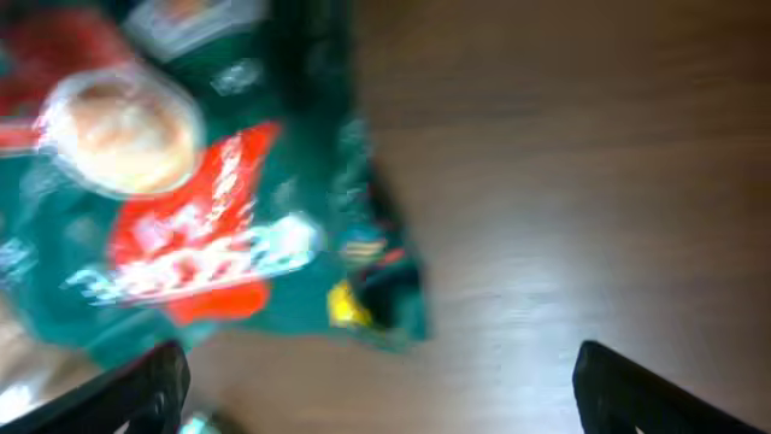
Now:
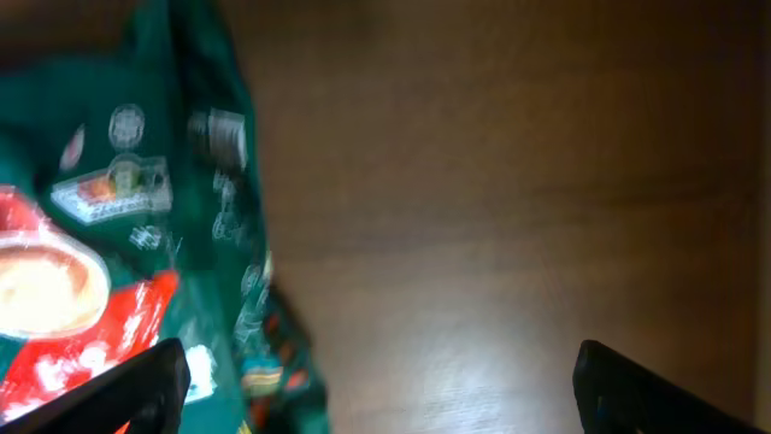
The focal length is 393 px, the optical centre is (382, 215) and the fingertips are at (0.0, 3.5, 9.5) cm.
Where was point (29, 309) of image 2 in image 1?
[122, 163]
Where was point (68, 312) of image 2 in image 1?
[158, 168]
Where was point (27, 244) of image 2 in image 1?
[111, 86]
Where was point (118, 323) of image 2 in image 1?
[213, 182]
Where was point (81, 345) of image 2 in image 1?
[177, 206]
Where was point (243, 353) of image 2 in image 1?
[339, 222]
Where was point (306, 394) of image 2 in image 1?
[402, 272]
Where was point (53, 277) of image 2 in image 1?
[142, 127]
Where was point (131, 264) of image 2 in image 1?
[229, 109]
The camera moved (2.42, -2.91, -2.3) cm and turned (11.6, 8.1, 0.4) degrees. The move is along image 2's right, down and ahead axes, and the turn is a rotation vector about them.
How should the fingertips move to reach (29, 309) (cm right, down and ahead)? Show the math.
In image 1: (122, 163)
Lens distortion: small
With the camera's turn undone = (122, 163) rotated by (-11.6, -8.1, -0.4) degrees = (35, 244)
Parallax in y = 244 - 309 = -65 px
Pixels from centre = 244 - 215 = 29 px
Depth = (focal length * move down - pixels from centre * move ahead) / parallax = (393 * (-2.91) - 29 * (-2.3)) / (-65) = (-1143.63 - (-66.7)) / (-65) = -1076.93 / (-65) = 16.6 cm
Right of the camera ≈ -15.1 cm
Down from the camera ≈ 4.0 cm
Offset = (right, down, depth) - fingertips = (-15.1, 4.0, 16.6) - (0.0, 3.5, 9.5) = (-15.1, 0.5, 7.1) cm
Between the fingers? no
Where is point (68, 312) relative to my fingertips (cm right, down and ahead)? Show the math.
In image 1: (158, 168)
Lens distortion: small
With the camera's turn undone = (158, 168) rotated by (-11.6, -8.1, -0.4) degrees = (78, 249)
Parallax in y = 249 - 312 = -63 px
Pixels from centre = 249 - 215 = 34 px
Depth = (focal length * move down - pixels from centre * move ahead) / parallax = (393 * (-2.91) - 34 * (-2.3)) / (-63) = (-1143.63 - (-78.2)) / (-63) = -1065.43 / (-63) = 16.9 cm
Right of the camera ≈ -13.7 cm
Down from the camera ≈ 4.2 cm
Offset = (right, down, depth) - fingertips = (-13.7, 4.2, 16.9) - (0.0, 3.5, 9.5) = (-13.7, 0.7, 7.4) cm
Between the fingers? no
